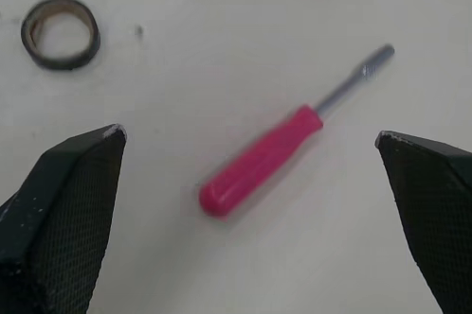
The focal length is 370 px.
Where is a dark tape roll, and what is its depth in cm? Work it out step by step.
Position in the image: (56, 6)
Opposite edges: (24, 46), (95, 22)
Span in pixels = √((95 − 24)² + (46 − 22)²) = 75 px
Real span ≈ 4.0 cm
Distance from the camera = focal length × real span ÷ span in pixels = 370 × 4.0 ÷ 75 = 19.7 cm
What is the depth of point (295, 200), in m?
0.21
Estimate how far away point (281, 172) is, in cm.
21.3
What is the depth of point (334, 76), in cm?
23.8
